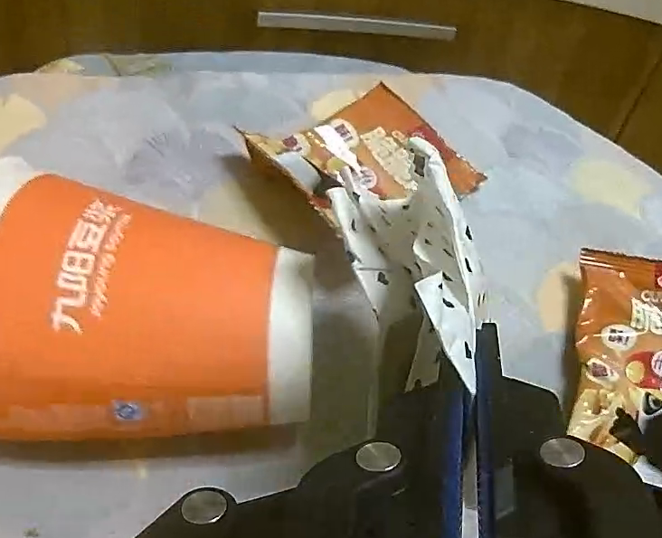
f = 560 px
What's the z-distance of the surface at (176, 28) from the camera (millimetres)? Format: JSON
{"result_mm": 335}
Give me the depth of the surface at (4, 363). Measure in millimetres. Format: JSON
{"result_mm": 131}
Estimate how far from the lens the surface at (514, 396) is. Measure in millimetres. Format: JSON
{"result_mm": 98}
Which of these is closer to the viewer: the surface at (461, 64) or the surface at (257, 76)? Format: JSON
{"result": "surface at (257, 76)"}
Please report the distance between the lens and the surface at (228, 207). Measure in millimetres. Format: JSON
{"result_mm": 233}
